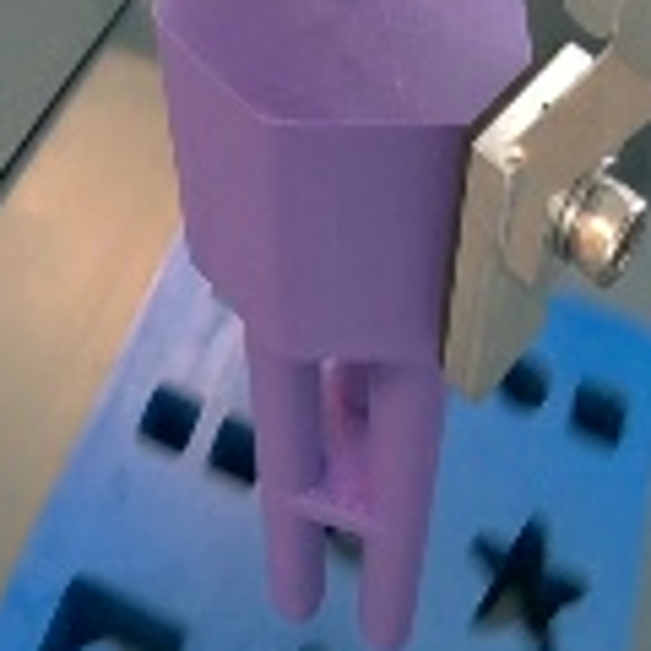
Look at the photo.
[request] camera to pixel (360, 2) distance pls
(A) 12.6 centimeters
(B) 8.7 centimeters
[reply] A
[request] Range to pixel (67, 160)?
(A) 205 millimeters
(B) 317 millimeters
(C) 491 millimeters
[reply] C
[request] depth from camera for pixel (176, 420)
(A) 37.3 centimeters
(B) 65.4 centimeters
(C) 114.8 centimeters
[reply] A
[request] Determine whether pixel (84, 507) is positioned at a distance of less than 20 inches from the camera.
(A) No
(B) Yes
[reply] B
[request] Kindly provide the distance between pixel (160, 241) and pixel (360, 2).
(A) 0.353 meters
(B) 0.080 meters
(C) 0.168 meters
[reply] A
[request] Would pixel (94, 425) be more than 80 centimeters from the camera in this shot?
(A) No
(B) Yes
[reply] A
